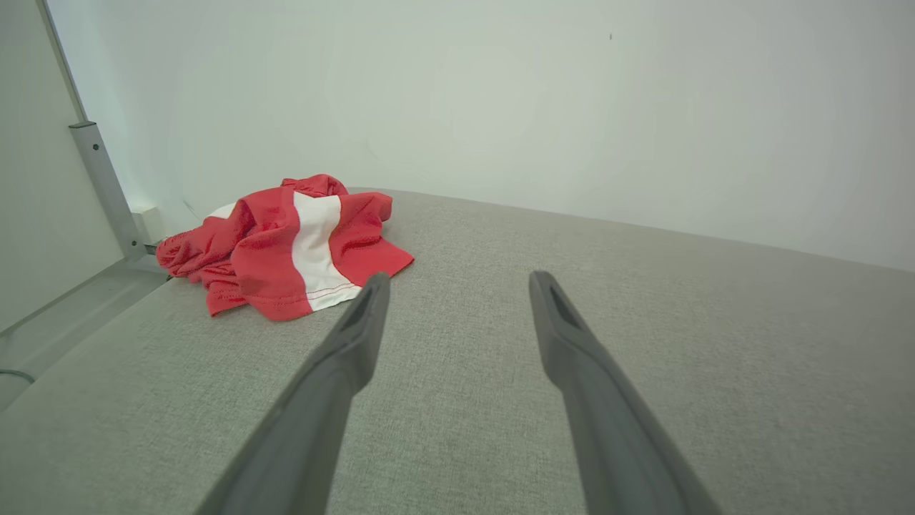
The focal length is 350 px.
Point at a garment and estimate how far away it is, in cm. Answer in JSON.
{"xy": [284, 252], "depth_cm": 27.8}
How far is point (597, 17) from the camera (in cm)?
52.1
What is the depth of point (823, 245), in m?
0.623
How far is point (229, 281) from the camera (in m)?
0.282
